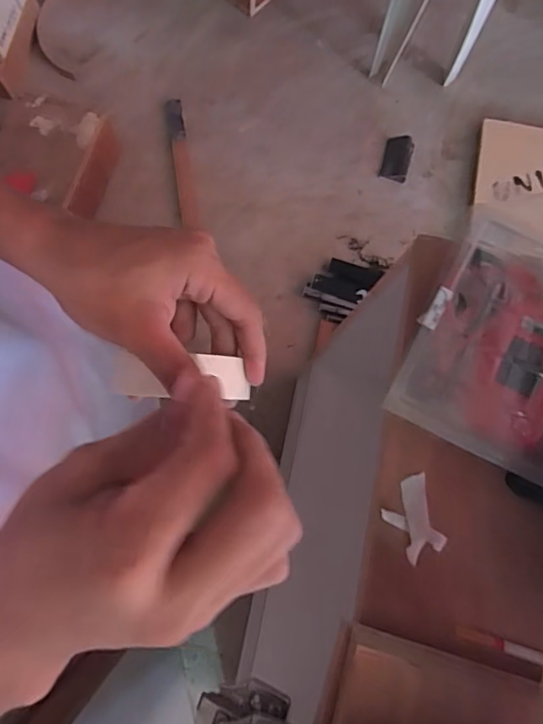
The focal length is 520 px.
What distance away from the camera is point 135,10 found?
1.537 m

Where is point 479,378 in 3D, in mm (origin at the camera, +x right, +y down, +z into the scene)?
(149, 8, 394)

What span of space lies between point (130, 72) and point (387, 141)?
82.0 cm

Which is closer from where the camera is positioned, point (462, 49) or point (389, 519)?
point (389, 519)

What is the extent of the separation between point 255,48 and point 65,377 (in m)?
1.522

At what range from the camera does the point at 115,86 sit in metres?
1.507

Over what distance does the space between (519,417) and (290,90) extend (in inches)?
56.93

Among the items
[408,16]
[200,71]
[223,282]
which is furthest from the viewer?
[200,71]

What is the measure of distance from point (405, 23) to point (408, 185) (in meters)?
0.437

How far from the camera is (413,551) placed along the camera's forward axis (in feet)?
1.351

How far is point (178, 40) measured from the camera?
1528 millimetres

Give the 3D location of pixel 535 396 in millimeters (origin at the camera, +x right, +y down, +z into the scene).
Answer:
(192, 21, 405)

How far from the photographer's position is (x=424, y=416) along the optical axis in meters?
0.384

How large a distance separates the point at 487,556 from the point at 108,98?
62.85 inches

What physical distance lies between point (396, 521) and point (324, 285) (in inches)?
41.75

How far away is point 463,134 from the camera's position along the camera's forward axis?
1.568 meters

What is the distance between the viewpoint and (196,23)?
1.532 m

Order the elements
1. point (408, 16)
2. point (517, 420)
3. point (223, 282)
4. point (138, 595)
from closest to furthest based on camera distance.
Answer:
point (138, 595) → point (223, 282) → point (517, 420) → point (408, 16)

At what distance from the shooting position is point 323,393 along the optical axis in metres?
1.111

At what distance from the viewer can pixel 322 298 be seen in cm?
143.1

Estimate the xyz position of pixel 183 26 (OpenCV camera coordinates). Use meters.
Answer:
(-0.279, -1.068, 1.532)

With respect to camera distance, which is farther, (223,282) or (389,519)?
(389,519)

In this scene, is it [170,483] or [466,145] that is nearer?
[170,483]
